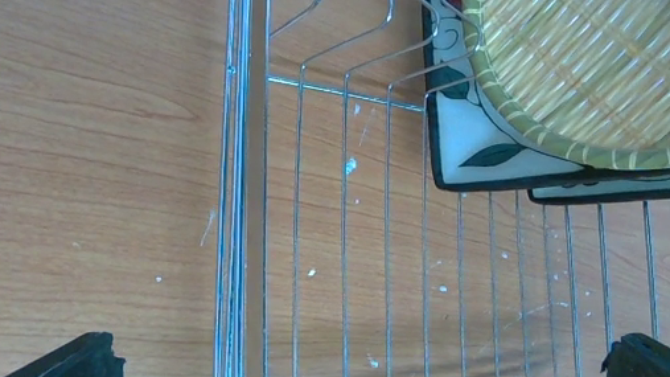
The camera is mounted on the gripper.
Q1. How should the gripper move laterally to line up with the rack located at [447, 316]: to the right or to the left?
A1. right

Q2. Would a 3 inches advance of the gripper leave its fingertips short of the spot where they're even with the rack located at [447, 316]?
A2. yes

